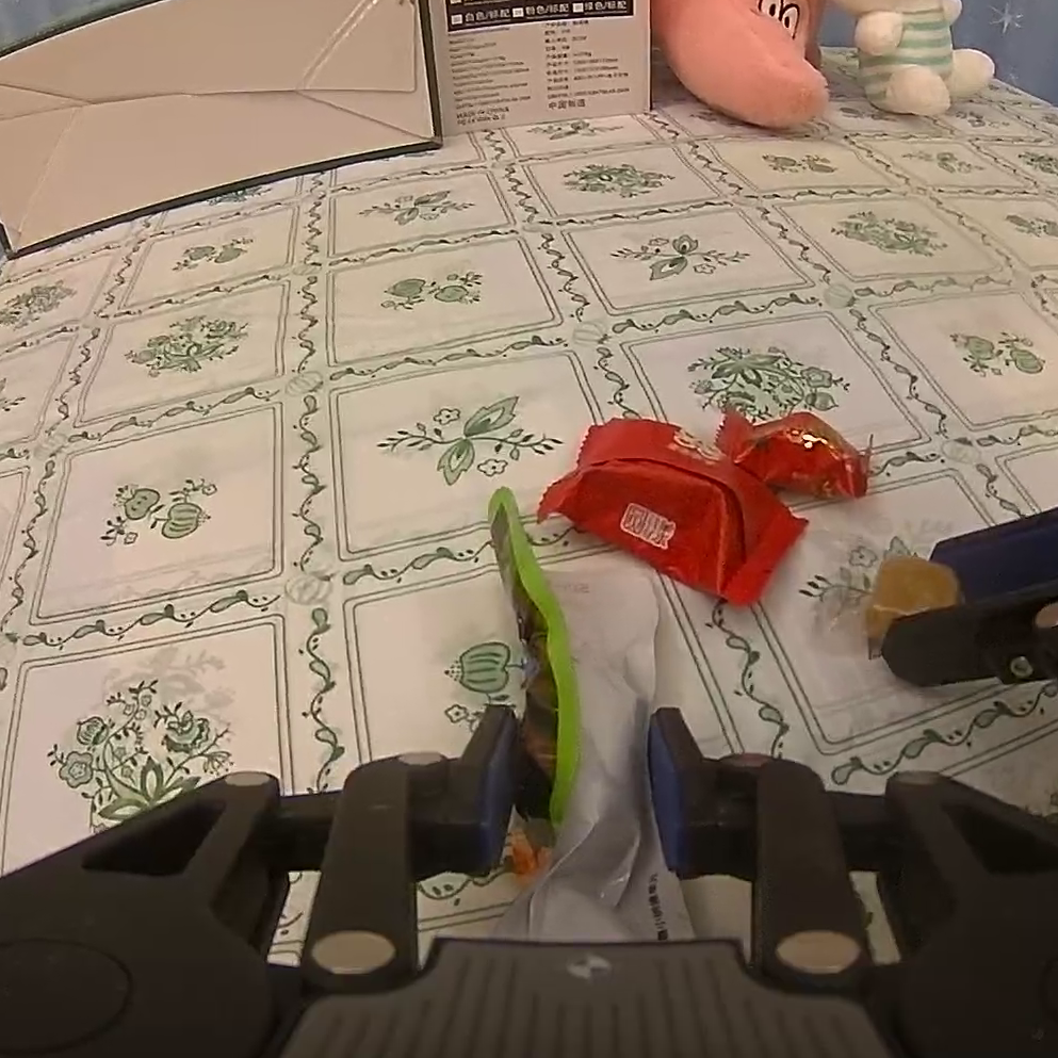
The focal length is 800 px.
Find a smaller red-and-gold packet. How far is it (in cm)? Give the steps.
Pixel: (802, 453)
Edges: (793, 413), (793, 494)
Size in the image = 494 - 413 = 81 px
True size ≈ 2.3 cm
Distance = focal length × true size / size in the image = 800 × 2.3 / 81 = 22.7 cm
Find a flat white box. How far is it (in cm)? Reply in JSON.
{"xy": [201, 99], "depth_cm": 34.5}
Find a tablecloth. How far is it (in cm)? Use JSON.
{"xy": [182, 453], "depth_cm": 23.9}
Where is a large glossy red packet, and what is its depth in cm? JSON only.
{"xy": [669, 525], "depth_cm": 19.9}
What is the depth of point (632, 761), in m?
0.142
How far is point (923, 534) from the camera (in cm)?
21.2
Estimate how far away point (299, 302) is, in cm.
29.5
